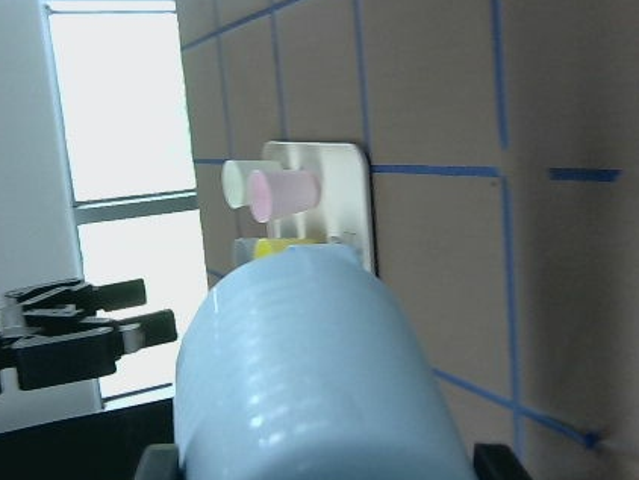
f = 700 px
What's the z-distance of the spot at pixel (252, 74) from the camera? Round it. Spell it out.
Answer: Forty-six inches.
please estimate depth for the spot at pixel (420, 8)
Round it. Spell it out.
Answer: Thirty inches.
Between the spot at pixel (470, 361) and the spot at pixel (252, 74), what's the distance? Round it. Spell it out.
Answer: Twenty-five inches.
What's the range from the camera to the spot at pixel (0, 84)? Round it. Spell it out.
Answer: Ninety-five inches.
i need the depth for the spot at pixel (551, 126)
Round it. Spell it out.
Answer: Twenty-four inches.
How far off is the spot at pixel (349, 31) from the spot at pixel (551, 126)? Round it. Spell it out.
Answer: Fourteen inches.
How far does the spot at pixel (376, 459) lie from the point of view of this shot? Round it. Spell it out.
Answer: Five inches.
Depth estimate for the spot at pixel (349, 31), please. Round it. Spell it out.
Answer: Thirty-five inches.
